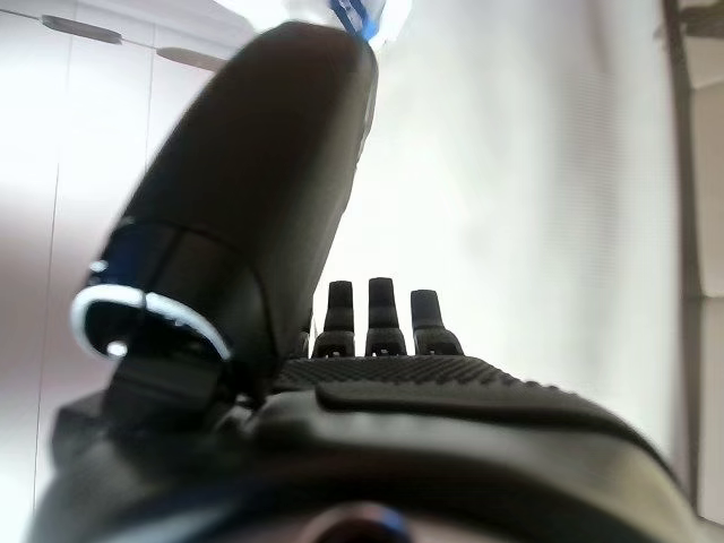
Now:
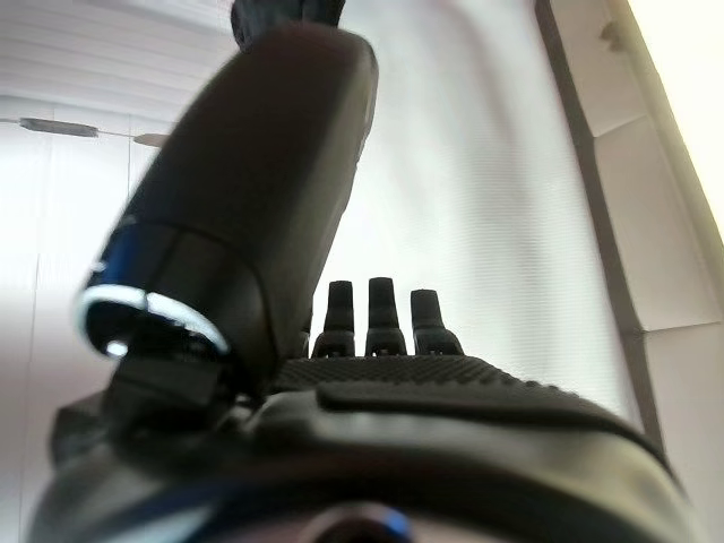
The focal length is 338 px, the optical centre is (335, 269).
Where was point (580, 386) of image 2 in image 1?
[633, 343]
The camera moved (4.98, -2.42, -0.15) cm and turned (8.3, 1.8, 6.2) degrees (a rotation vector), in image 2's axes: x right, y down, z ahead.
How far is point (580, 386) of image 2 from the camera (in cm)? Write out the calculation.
In image 1: (633, 343)
Lens distortion: small
Without the rotation = (633, 343) rotated by (-8.3, -1.8, -6.2) degrees = (634, 360)
Shift in x = 634 − 580 = 54 px
Pixels from centre = 634 − 335 = 299 px
Depth = (focal length × move right − pixels from centre × move ahead) / shift = (338 × 4.98 − 299 × (-0.15)) / 54 = (1683.24 − (-44.85)) / 54 = 1728.09 / 54 = 32.0 cm
